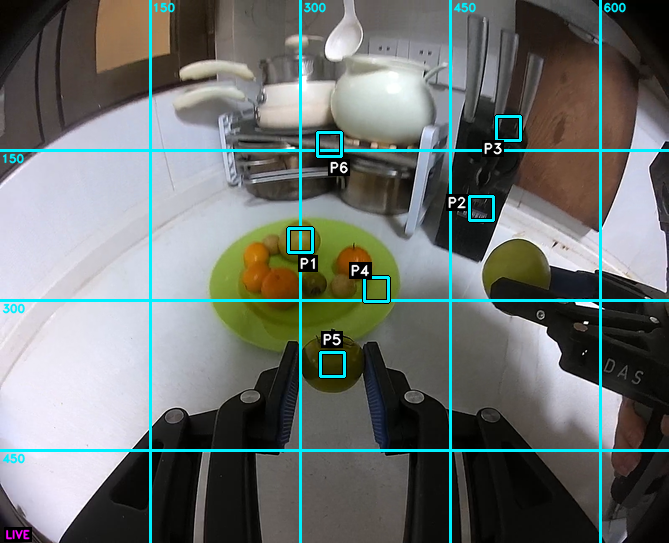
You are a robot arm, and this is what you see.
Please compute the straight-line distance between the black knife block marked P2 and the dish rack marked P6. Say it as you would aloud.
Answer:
Twenty-three centimetres
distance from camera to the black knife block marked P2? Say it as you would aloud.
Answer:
Twenty-nine centimetres
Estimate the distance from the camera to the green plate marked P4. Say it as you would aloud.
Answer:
Twenty-eight centimetres
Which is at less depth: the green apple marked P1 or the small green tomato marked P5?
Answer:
The small green tomato
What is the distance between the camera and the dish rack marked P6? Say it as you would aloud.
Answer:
Thirty-three centimetres
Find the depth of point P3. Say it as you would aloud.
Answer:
Twenty centimetres
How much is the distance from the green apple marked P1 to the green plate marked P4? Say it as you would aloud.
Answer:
Ten centimetres
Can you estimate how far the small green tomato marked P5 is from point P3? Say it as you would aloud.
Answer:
Thirty centimetres
